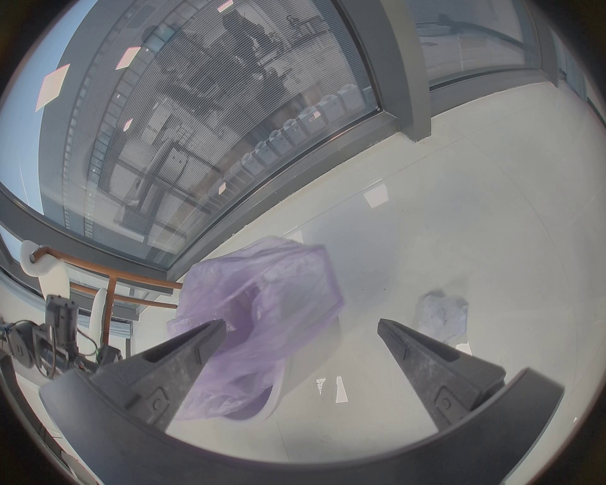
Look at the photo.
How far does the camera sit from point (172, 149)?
Around 38.8cm.
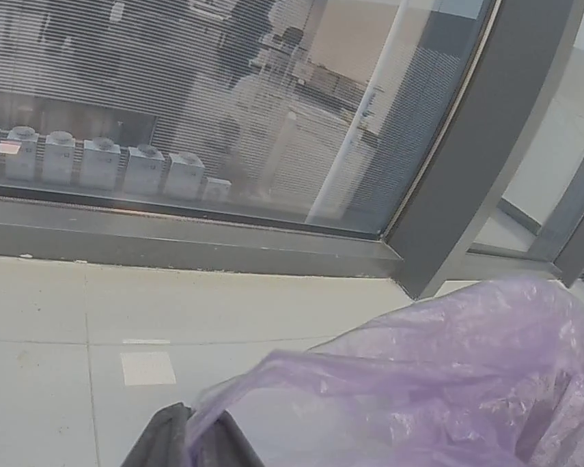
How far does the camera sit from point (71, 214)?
Around 41.3cm.
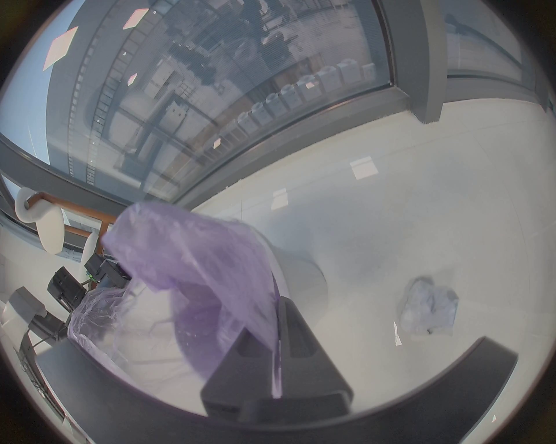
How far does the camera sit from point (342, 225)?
Around 32.8cm.
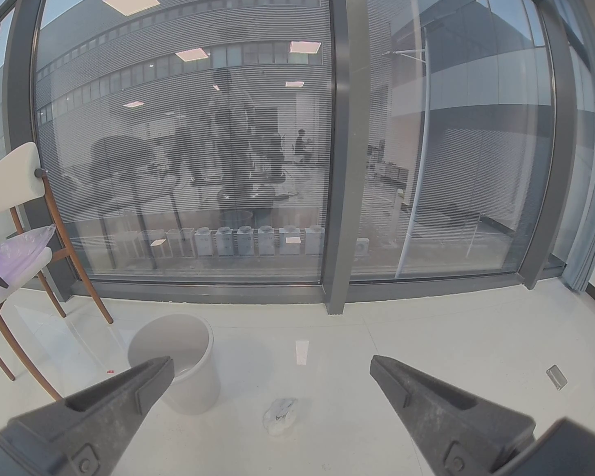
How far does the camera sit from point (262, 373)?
Around 58.7cm.
